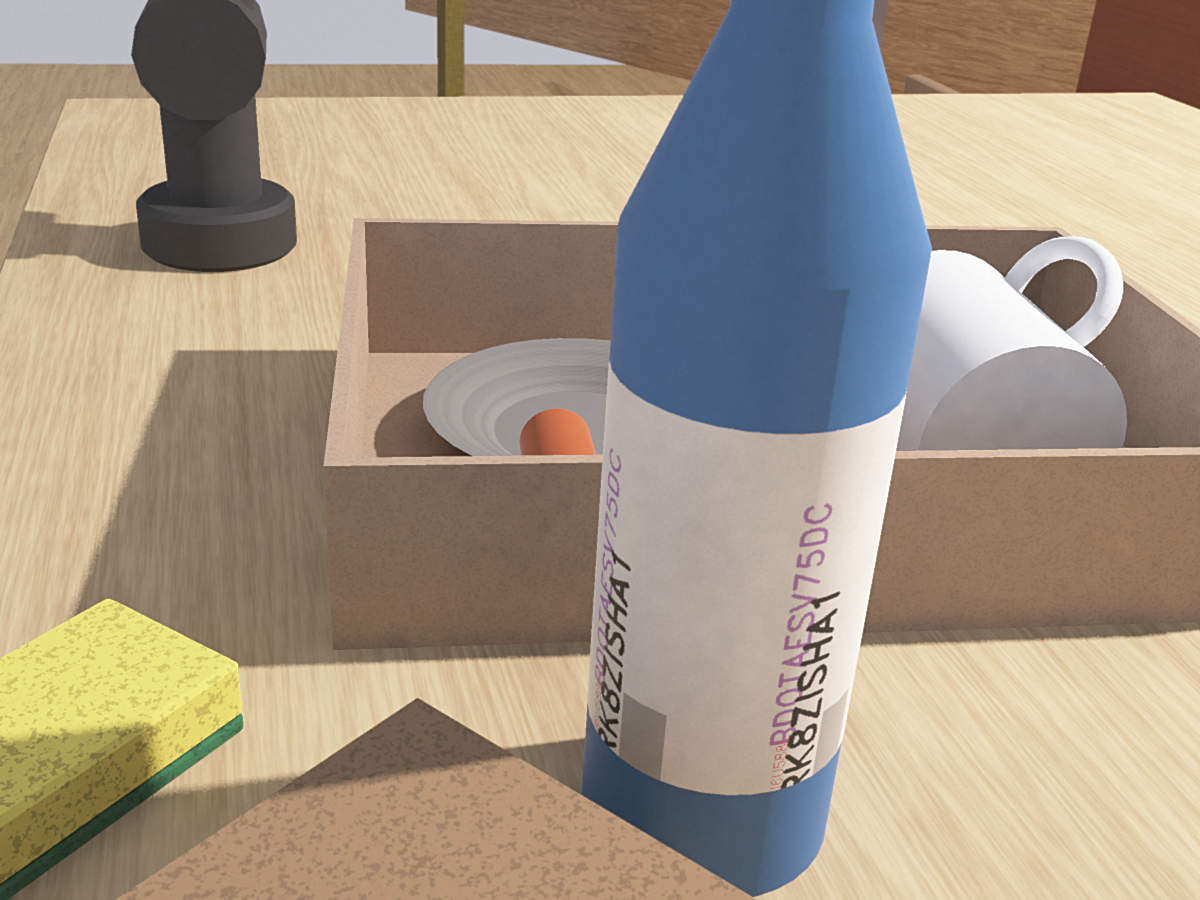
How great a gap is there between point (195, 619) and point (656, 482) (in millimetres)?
232

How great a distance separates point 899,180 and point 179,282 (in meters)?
0.570

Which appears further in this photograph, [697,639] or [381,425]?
[381,425]

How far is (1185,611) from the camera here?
50.4 cm

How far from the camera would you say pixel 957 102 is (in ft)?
4.325

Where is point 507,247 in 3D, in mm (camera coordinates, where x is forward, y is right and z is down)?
(665, -48, -104)

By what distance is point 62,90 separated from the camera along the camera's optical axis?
13.541ft

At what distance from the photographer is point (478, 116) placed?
1157mm

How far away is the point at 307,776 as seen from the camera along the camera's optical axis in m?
0.309

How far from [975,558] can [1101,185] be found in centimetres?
70.0

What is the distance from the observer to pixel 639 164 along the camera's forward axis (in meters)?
1.047

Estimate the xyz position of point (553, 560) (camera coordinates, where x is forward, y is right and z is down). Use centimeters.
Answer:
(45.5, -1.6, 3.9)

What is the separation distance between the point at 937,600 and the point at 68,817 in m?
0.306

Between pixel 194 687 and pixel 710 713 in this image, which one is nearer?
pixel 710 713

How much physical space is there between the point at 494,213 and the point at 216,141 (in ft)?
0.703

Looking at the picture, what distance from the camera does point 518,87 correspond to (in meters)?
4.523

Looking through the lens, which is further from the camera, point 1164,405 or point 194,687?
point 1164,405

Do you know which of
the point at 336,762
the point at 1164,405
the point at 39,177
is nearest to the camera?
the point at 336,762

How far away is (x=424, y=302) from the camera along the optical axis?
0.673m

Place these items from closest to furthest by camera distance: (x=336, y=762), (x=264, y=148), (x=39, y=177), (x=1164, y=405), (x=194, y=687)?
1. (x=336, y=762)
2. (x=194, y=687)
3. (x=1164, y=405)
4. (x=39, y=177)
5. (x=264, y=148)

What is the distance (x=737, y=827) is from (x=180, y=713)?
0.171 metres

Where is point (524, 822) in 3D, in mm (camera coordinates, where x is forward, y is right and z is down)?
(299, -17, 86)

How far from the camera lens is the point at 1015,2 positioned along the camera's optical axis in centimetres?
385.2
